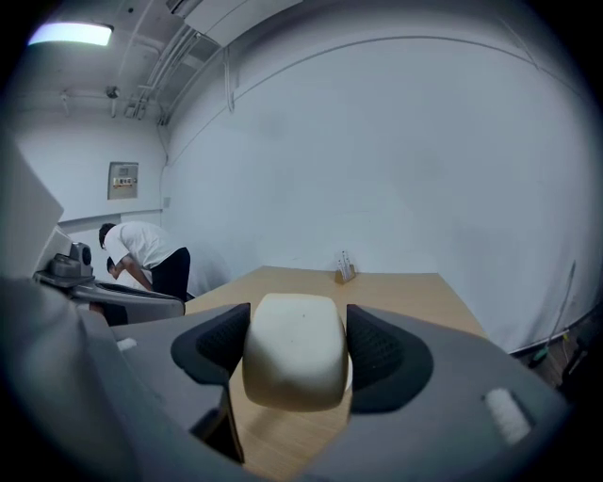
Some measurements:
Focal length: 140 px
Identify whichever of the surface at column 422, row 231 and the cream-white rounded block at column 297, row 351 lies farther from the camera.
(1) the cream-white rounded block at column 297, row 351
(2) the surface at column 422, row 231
2
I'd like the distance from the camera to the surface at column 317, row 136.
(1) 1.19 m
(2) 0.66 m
2
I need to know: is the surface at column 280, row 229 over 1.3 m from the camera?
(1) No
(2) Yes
1
